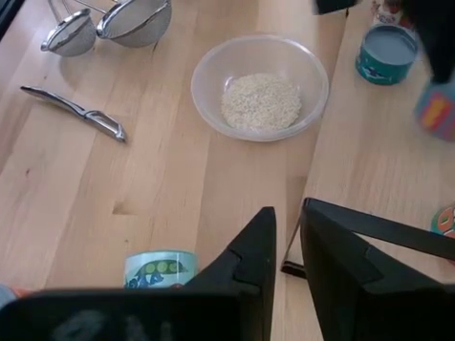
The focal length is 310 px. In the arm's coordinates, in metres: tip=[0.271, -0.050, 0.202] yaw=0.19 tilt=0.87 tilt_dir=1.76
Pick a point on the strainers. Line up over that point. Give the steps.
Strainers: at (109, 23)
Spot straight below the gripper: (271, 301)
Gap right in the picture ≈ -0.220 m
Gap up in the picture ≈ 0.345 m
Picture right, in the arm's axes = (cos(yaw), sin(yaw)) = (cos(0.19), sin(0.19)) = (0.982, 0.189)
Picture up, in the arm's axes = (-sin(yaw), cos(yaw)) = (-0.189, 0.982)
Move = gap right * picture right + gap up * picture up = -0.220 * (0.982, 0.189) + 0.345 * (-0.189, 0.982) = (-0.281, 0.297) m
Target = tip + move = (0.271, -0.050) + (-0.281, 0.297) = (-0.010, 0.247) m
Length of the move = sqrt((-0.281)^2 + 0.297^2) = 0.409 m
Lined up to begin with (within 0.02 m)? 0.409 >= 0.02, so no
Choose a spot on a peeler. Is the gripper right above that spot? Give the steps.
Peeler: at (75, 108)
Spot straight below the gripper: (271, 301)
Gap right in the picture ≈ -0.236 m
Gap up in the picture ≈ 0.212 m
Picture right, in the arm's axes = (cos(yaw), sin(yaw)) = (cos(0.19), sin(0.19)) = (0.982, 0.189)
Picture up, in the arm's axes = (-sin(yaw), cos(yaw)) = (-0.189, 0.982)
Move = gap right * picture right + gap up * picture up = -0.236 * (0.982, 0.189) + 0.212 * (-0.189, 0.982) = (-0.272, 0.164) m
Target = tip + move = (0.271, -0.050) + (-0.272, 0.164) = (-0.001, 0.114) m
Length of the move = sqrt((-0.272)^2 + 0.164^2) = 0.318 m
Lined up (within 0.02 m)? 0.318 >= 0.02, so no
